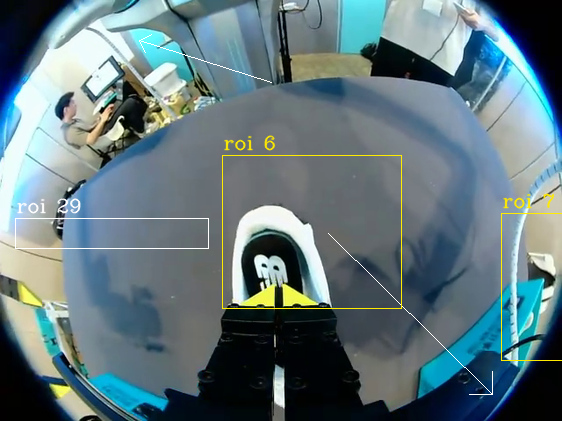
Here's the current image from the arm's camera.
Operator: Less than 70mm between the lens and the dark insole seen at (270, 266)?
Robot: No
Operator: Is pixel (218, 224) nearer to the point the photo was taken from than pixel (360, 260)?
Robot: No
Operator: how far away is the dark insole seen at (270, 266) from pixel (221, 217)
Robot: About 138mm.
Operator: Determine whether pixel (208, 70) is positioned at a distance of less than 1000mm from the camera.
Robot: Yes
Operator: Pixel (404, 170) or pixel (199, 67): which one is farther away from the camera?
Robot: It's pixel (199, 67).
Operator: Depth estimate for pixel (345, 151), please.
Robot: Pixel (345, 151) sits about 288mm away.
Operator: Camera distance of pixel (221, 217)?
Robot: Roughly 279mm.
